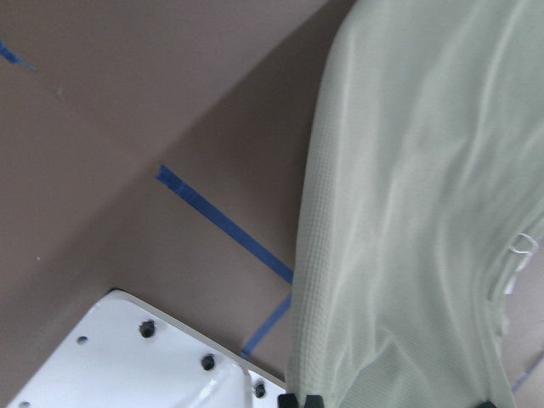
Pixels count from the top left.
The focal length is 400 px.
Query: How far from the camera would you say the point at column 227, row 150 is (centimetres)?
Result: Roughly 28.6 centimetres from the viewpoint.
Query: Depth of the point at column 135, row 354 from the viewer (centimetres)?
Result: It's 29.3 centimetres away.
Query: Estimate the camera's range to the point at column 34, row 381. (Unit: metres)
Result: 0.273 metres from the camera.
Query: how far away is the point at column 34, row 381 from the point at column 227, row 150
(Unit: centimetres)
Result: approx 21.0 centimetres
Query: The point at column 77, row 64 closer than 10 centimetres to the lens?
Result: no
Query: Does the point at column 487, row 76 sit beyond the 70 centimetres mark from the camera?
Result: no
